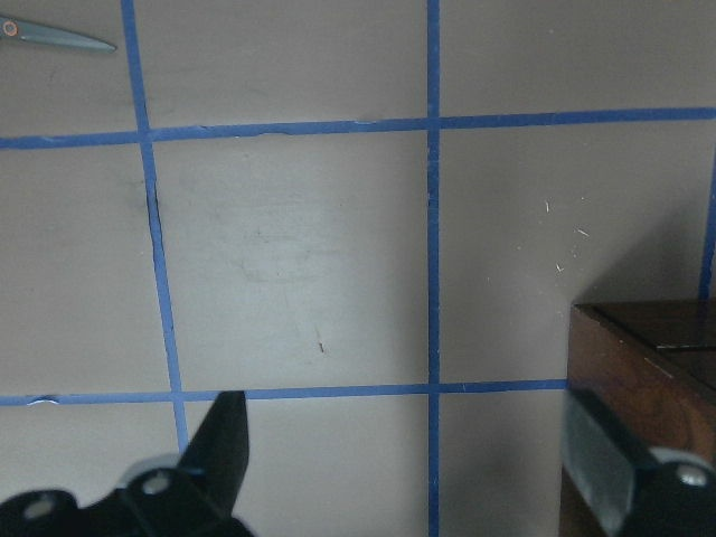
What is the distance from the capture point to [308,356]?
0.475 m

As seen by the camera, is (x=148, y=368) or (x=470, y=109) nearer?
(x=470, y=109)

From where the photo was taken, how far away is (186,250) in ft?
1.488

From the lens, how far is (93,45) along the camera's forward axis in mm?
415

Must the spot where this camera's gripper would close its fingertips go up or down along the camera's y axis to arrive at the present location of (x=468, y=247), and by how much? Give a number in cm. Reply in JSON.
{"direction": "up", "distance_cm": 5.5}

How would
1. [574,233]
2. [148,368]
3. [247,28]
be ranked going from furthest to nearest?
[148,368], [574,233], [247,28]

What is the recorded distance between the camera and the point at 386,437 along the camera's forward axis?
19.47 inches

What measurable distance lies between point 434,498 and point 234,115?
39.9cm

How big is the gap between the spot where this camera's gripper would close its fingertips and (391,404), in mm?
340

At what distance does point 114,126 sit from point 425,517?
1.498ft

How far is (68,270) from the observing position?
1.502ft

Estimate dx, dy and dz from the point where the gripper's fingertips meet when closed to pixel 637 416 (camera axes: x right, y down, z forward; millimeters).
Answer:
(177, 66, 206)

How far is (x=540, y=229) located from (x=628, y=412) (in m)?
0.159

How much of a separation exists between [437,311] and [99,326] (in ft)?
0.998

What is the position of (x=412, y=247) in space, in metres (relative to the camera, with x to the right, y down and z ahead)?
(0.039, -0.017, 0.453)

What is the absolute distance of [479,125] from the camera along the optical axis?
16.90 inches

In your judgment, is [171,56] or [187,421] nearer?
[171,56]

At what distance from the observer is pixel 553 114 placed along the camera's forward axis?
0.427 meters

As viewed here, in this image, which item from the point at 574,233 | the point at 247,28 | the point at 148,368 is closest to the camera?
the point at 247,28

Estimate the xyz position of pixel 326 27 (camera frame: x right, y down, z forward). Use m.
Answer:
(-0.032, -0.189, 0.413)

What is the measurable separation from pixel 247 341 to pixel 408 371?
0.488ft

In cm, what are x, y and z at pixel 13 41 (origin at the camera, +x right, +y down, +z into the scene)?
(-28.2, -18.0, 41.6)

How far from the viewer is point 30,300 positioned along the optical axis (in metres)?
0.464

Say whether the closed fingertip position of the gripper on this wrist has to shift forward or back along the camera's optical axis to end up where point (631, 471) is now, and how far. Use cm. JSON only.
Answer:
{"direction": "back", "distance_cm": 5.3}

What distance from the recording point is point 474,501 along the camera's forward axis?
0.510 meters

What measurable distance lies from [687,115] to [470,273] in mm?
217
